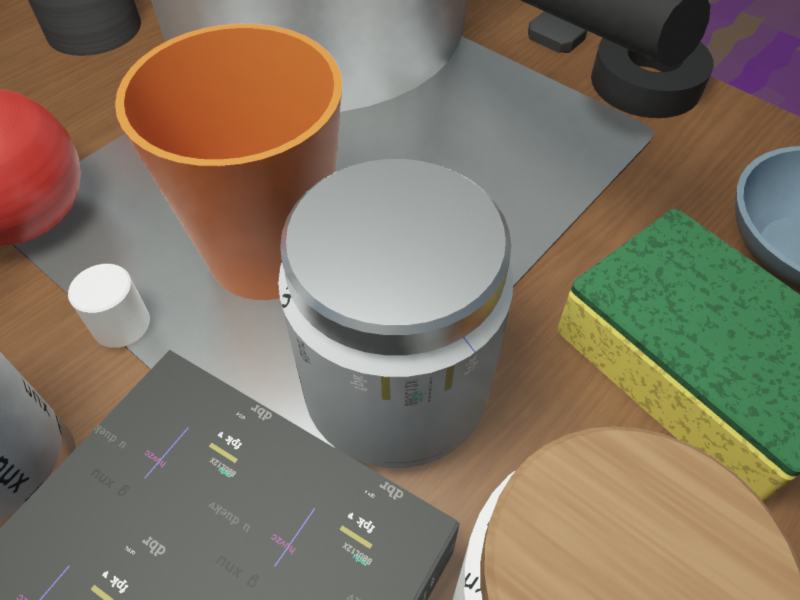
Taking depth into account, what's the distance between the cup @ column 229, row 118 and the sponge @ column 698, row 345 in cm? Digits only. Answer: 21.8
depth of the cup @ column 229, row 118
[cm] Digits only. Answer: 30.4
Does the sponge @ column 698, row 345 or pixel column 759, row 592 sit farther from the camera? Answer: sponge @ column 698, row 345
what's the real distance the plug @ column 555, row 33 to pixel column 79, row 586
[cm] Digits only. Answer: 38.8
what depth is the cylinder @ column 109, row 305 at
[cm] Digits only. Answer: 27.7
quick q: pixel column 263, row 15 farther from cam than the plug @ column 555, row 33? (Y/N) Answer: N.
